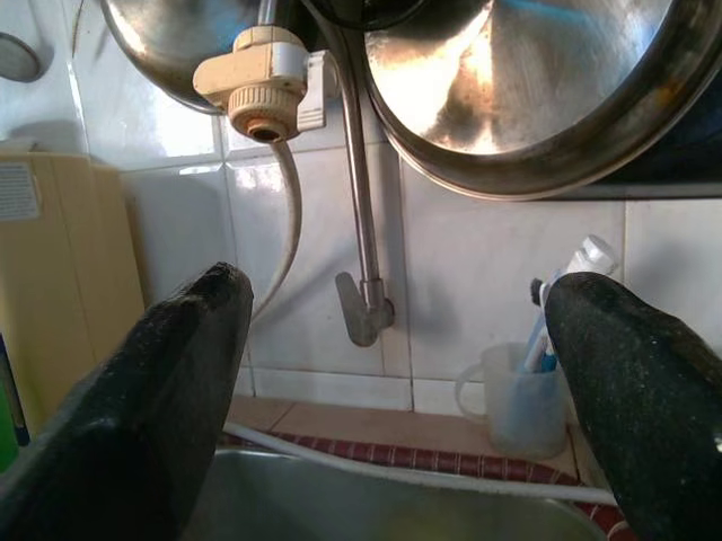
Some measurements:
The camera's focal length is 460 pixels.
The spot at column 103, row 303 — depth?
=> 46.9 centimeters
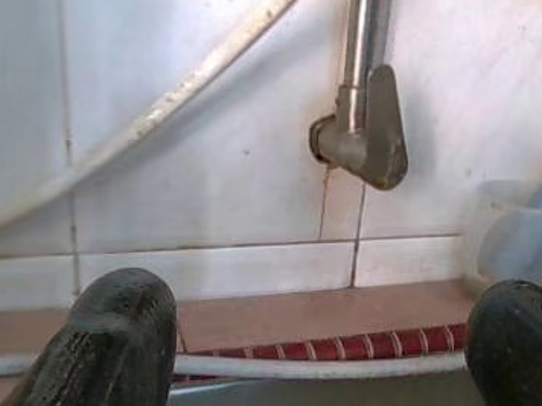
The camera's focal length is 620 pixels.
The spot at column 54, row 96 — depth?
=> 34.4 centimeters
